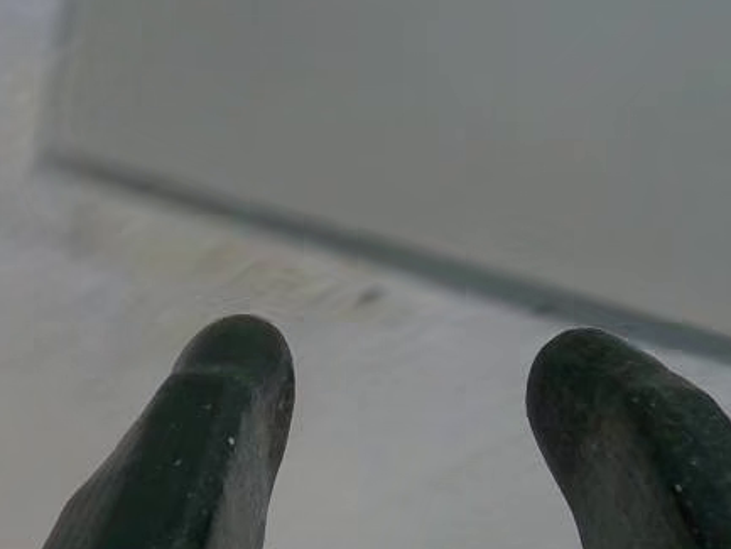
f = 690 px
How far from the spot at <588, 385> is the spot at <228, 470>? (in millimeters) Digits only. Answer: 46
Which object has the greater depth, the spot at <117, 274> or the spot at <228, 470>? Answer: spot at <117, 274>
In this image, which is closer: the spot at <588, 385> or the spot at <444, 451>? Answer: spot at <588, 385>
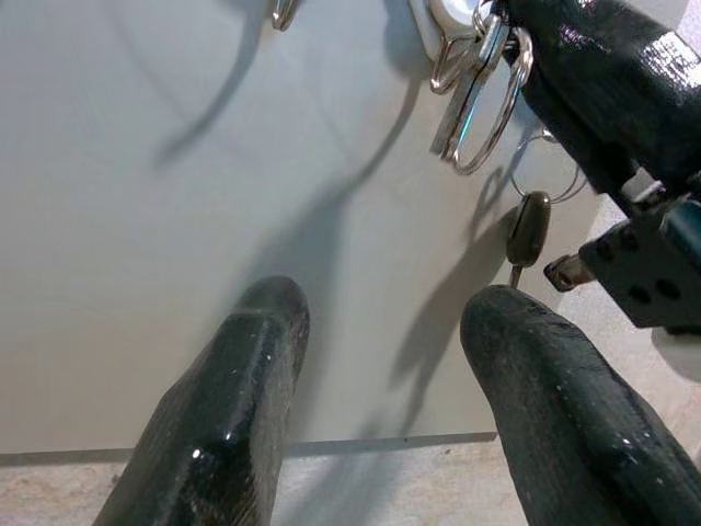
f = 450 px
How far from the spot at <449, 193> is the spot at <197, 199>? (in millimeters) Digits only. Answer: 109
Which object has the greater depth, the spot at <646, 145> or the spot at <41, 202>? Answer: spot at <41, 202>
In this image, which is closer: the spot at <346, 44> or the spot at <393, 166>? Answer: spot at <346, 44>
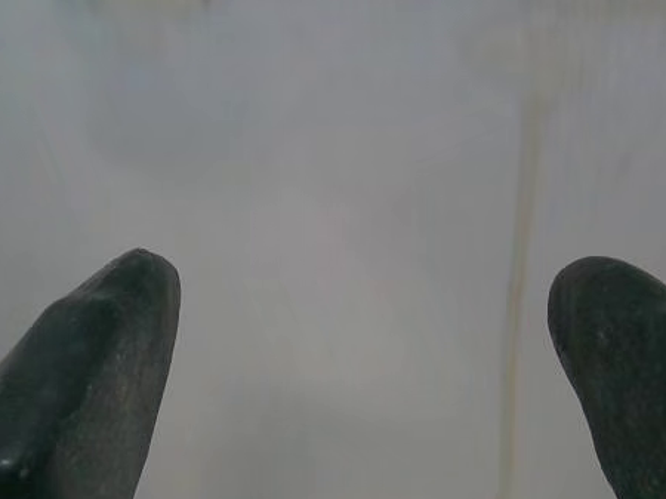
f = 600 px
How far from the spot at <167, 34> is the spot at <110, 476>? (in millimeters) Digits only. Answer: 330
Which object has the greater depth, the spot at <592, 120> or the spot at <110, 476>? Answer: spot at <592, 120>
In this image, which is closer: the spot at <119, 350> or the spot at <475, 215>? Answer: spot at <119, 350>
